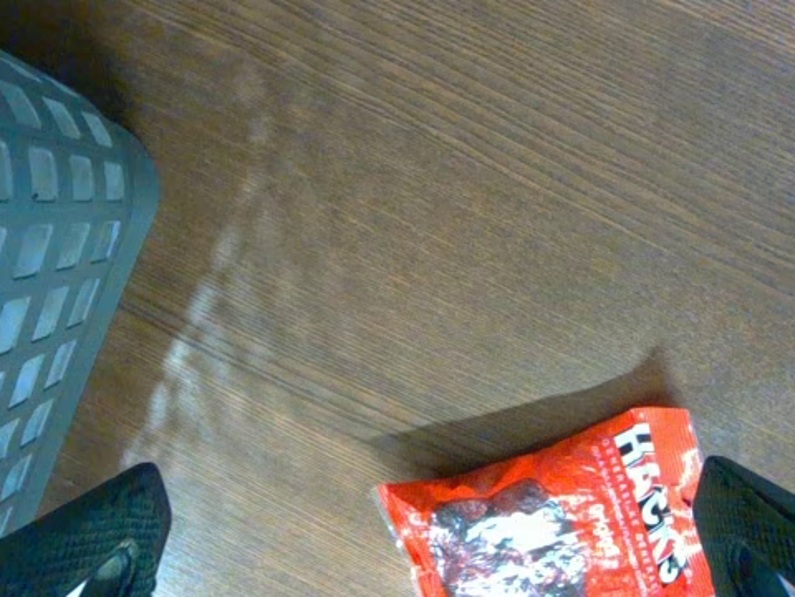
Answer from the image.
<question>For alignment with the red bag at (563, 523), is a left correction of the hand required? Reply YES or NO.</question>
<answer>NO</answer>
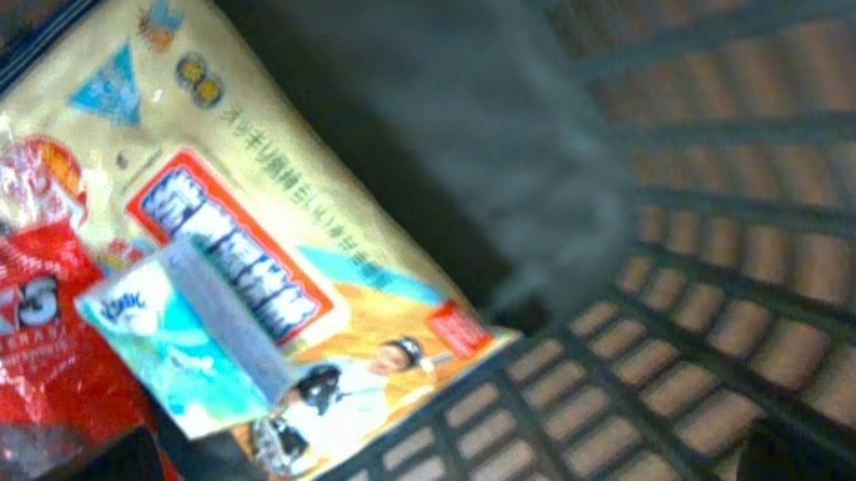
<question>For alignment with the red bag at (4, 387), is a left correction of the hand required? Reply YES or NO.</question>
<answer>YES</answer>
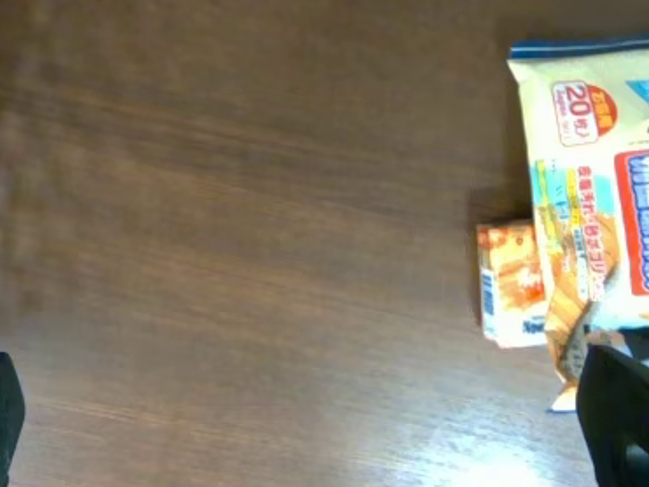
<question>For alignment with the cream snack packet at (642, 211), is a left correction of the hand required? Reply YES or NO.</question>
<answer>NO</answer>
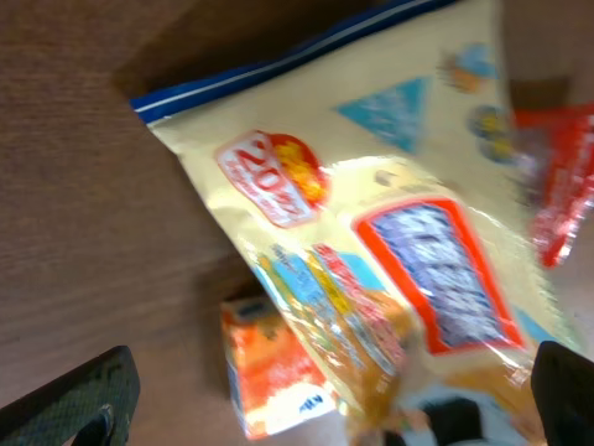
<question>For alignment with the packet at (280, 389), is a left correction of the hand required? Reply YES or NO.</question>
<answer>YES</answer>
